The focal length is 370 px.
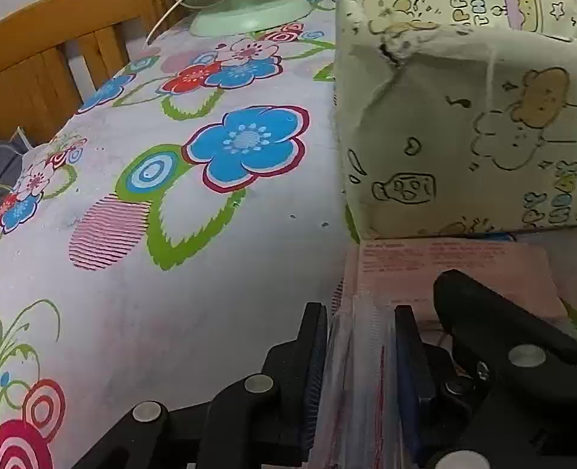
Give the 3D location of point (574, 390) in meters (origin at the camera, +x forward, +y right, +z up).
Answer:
(0.040, 0.042, -0.025)

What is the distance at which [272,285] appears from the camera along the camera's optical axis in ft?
0.52

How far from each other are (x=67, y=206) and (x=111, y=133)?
3.41 inches

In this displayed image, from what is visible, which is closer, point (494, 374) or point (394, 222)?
point (494, 374)

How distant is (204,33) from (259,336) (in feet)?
1.39

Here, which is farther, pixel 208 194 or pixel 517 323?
pixel 208 194

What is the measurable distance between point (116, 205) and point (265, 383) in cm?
17.3

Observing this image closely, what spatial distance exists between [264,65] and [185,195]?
7.10 inches

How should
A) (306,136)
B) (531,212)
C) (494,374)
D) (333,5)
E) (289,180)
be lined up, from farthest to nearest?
(333,5), (306,136), (289,180), (531,212), (494,374)

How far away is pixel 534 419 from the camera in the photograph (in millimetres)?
42

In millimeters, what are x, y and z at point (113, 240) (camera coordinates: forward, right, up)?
(192, -100, -4)

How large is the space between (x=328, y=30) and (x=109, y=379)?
0.40m

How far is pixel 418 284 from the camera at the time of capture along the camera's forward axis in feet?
0.45

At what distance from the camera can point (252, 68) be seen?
31.9cm

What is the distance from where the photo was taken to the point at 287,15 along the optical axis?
1.362ft

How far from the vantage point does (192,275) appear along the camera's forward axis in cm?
16.7

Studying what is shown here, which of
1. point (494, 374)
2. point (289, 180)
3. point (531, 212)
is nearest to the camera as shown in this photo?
point (494, 374)

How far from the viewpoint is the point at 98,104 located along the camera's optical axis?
329 millimetres

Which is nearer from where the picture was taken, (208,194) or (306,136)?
(208,194)

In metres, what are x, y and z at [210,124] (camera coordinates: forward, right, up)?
(0.256, -0.059, 0.078)

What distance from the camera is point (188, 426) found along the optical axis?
0.07 meters

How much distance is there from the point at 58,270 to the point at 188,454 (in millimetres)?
160

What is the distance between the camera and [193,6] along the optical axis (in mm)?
535
